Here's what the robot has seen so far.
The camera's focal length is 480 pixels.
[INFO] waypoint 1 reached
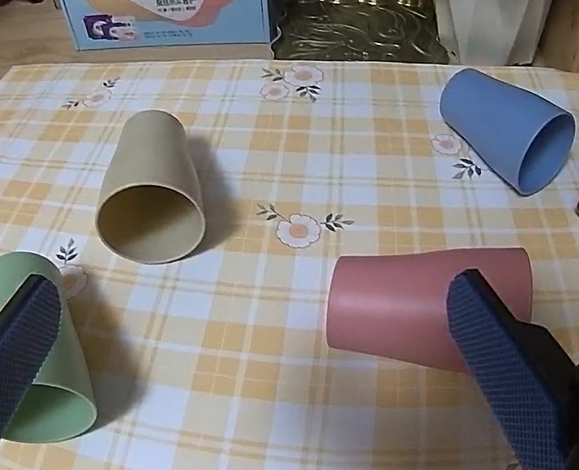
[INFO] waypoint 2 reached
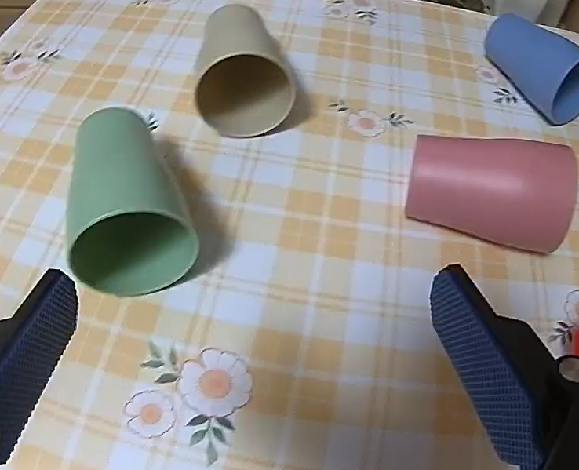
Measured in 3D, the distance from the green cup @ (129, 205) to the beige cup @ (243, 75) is 18 cm.
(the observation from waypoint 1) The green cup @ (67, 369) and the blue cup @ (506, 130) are 32 cm apart.
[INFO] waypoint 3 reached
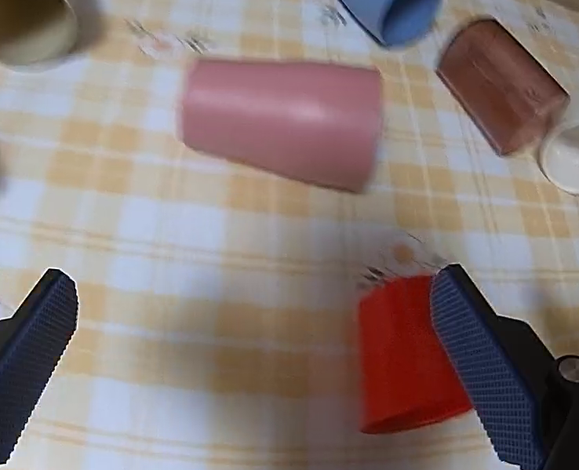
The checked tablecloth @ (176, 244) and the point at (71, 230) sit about 6 cm from each other.
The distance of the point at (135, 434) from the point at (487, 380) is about 17 cm.
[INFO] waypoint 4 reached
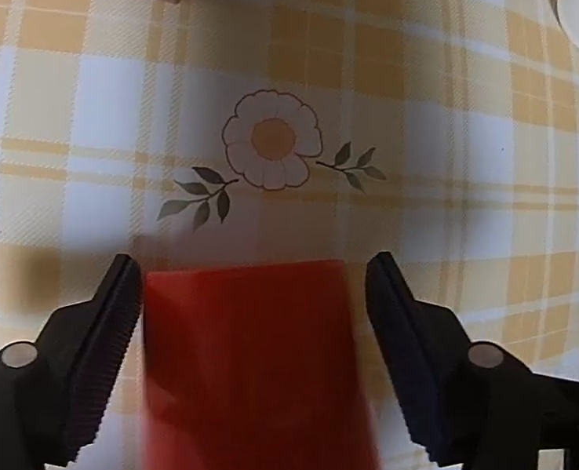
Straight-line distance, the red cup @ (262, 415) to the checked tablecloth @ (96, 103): 9 cm.
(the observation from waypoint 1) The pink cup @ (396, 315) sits 24 cm from the camera.
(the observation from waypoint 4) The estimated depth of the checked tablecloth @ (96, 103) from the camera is 12 cm.
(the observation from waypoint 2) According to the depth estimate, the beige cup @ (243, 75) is 36 cm from the camera.
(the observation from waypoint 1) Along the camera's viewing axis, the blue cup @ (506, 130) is 32 cm out.
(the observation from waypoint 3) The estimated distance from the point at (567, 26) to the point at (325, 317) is 49 cm.
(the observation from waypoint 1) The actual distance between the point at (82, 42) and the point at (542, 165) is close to 56 cm.
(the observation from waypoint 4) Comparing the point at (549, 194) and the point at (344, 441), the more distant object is the point at (549, 194).
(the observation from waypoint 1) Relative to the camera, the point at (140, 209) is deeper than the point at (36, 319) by 23 cm.
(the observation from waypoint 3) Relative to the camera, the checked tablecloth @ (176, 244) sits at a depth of 25 cm.
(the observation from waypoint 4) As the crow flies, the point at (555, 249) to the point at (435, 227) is 7 cm.
